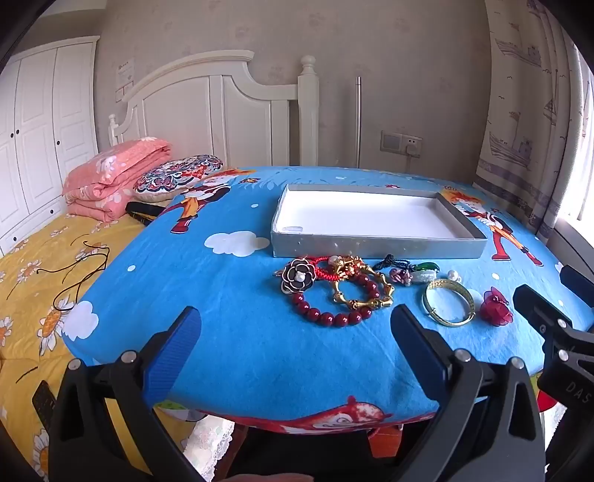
(1) Give me the depth of the pink quilt at pixel column 124, row 164.
Solution: Approximately 79.2 cm.
(2) To grasp the black flower brooch at pixel column 297, row 275, what opening width is needed?
Solution: 3.0 cm, roughly.
(3) how far apart the pink quilt at pixel column 124, row 164 and the patterned cushion at pixel column 167, row 180
Solution: About 40.9 cm.
